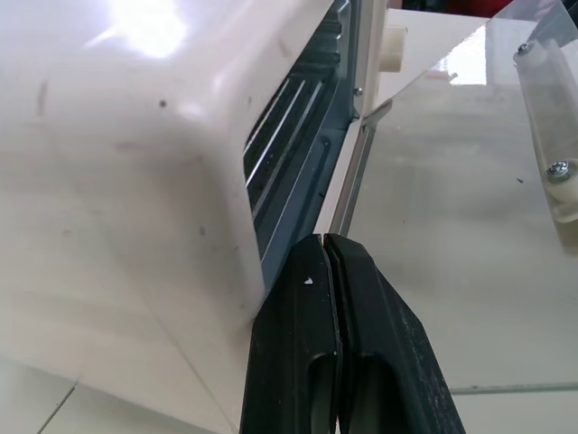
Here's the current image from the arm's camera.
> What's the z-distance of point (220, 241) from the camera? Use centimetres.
around 6.1 centimetres
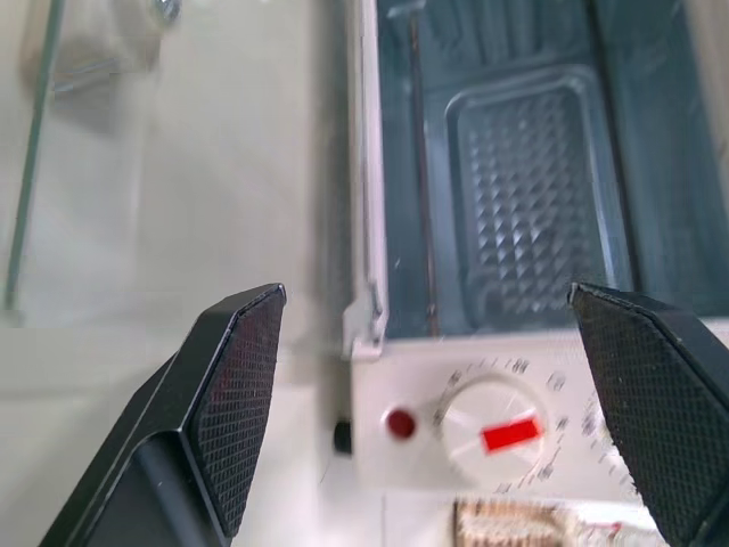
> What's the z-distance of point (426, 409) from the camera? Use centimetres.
around 19.0 centimetres
